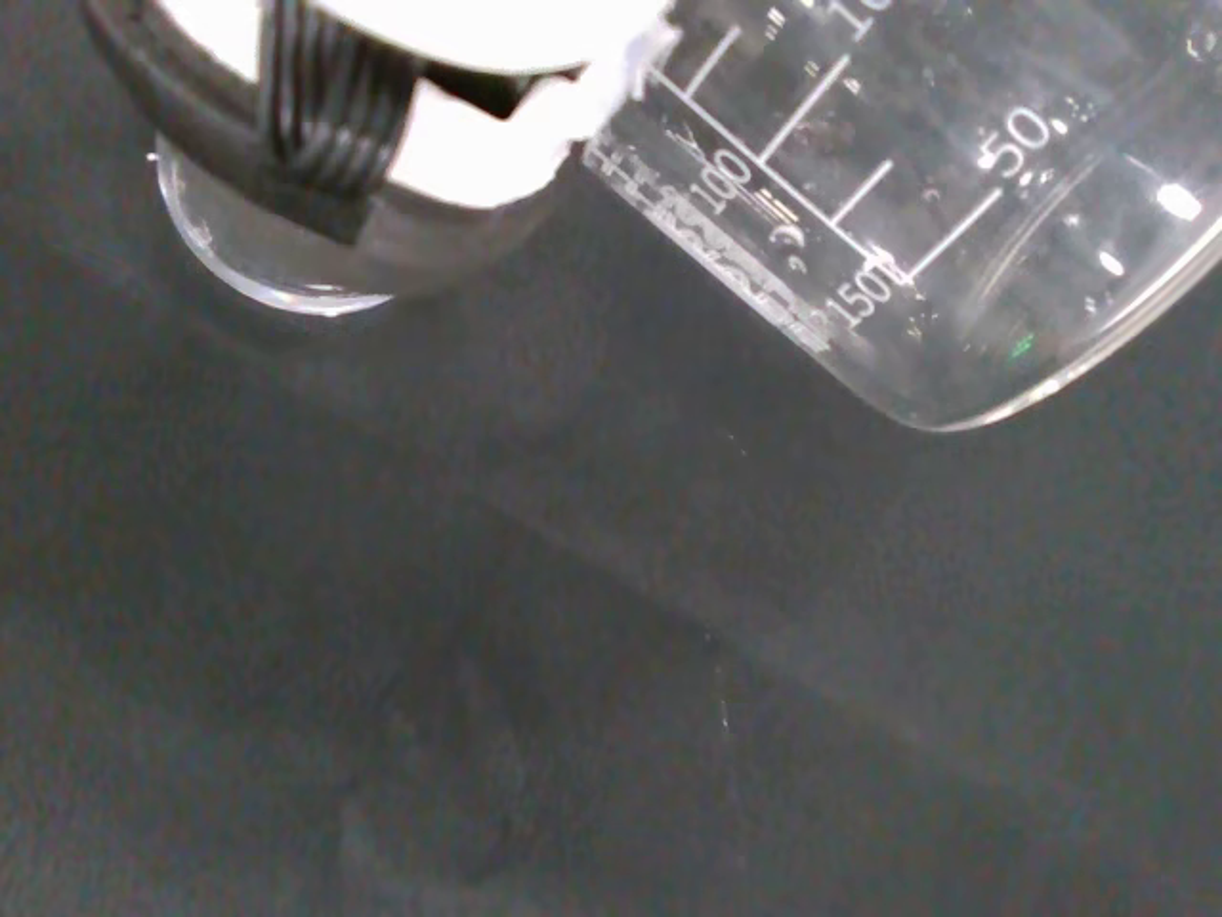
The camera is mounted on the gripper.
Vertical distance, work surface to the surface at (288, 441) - 0 mm
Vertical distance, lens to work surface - 250 mm
